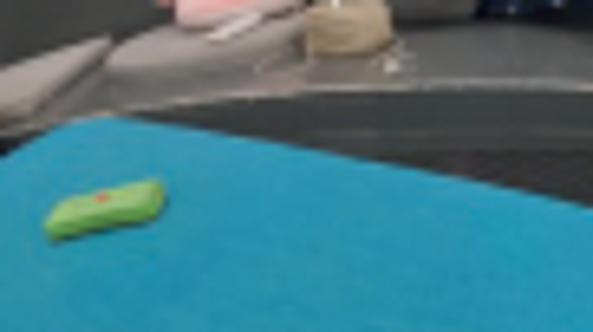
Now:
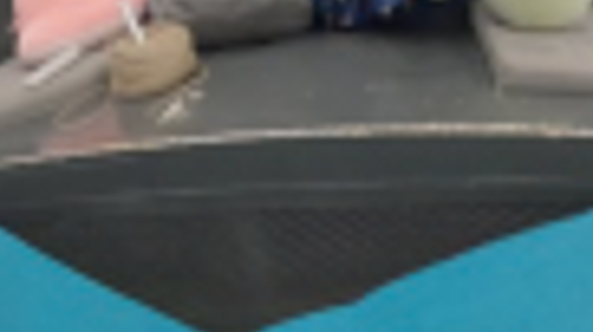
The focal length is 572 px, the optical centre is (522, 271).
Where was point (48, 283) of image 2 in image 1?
[363, 167]
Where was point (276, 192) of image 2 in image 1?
[511, 134]
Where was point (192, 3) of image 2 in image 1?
out of view
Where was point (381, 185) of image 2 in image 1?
out of view
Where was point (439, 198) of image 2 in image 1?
out of view
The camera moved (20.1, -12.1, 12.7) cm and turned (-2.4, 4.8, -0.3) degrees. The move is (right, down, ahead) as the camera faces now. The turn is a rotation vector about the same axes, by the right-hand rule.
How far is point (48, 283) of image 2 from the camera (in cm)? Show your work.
Same point in image 1: (363, 167)
Lens distortion: too large to triangulate
Estimated depth ≈ 33.5 cm
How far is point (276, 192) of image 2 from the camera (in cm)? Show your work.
Same point in image 1: (511, 134)
Lens distortion: too large to triangulate
Estimated depth ≈ 59.8 cm
